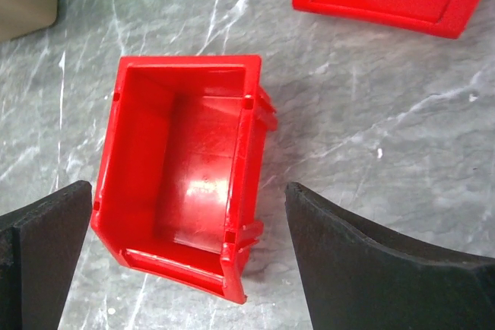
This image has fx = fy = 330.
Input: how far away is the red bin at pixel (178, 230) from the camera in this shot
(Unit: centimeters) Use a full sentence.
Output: The photo places the red bin at pixel (178, 230) at a depth of 31.5 cm.
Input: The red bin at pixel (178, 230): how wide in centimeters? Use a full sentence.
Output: The red bin at pixel (178, 230) is roughly 12.8 cm across.
